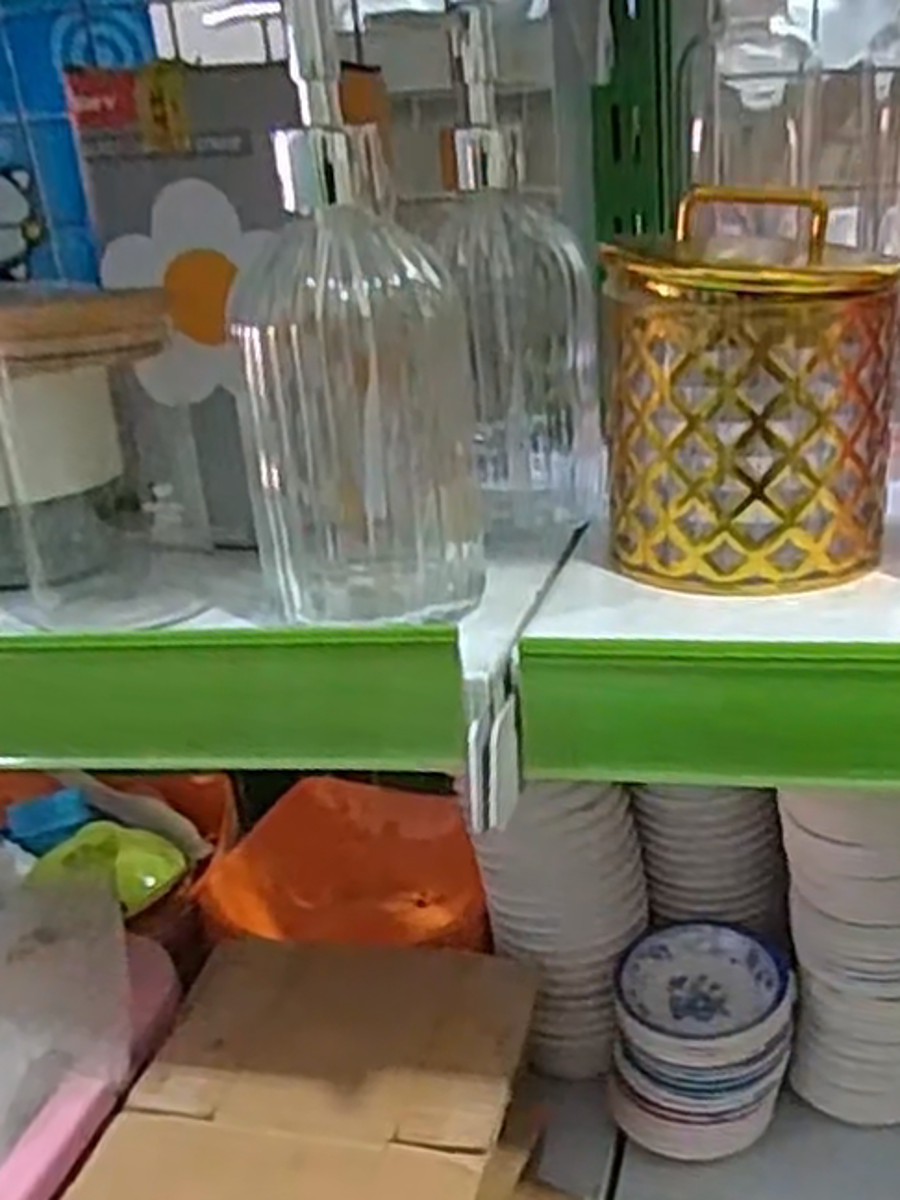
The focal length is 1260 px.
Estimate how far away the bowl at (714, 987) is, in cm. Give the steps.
Opposite edges: (614, 995), (794, 995)
True size ≈ 9.4 cm
Size in the image = 794 − 614 = 180 px
Depth = focal length × true size ÷ size in the image = 1260 × 9.4 ÷ 180 = 65.8 cm
